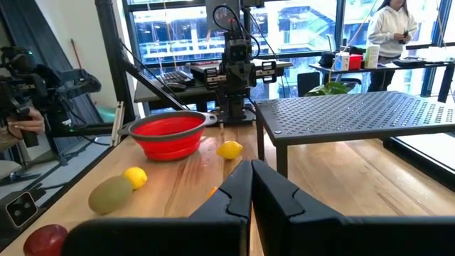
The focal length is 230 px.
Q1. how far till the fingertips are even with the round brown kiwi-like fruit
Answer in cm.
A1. 22.3 centimeters.

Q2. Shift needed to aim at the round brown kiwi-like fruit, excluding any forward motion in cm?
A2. Left by 21.5 centimeters, down by 18.4 centimeters.

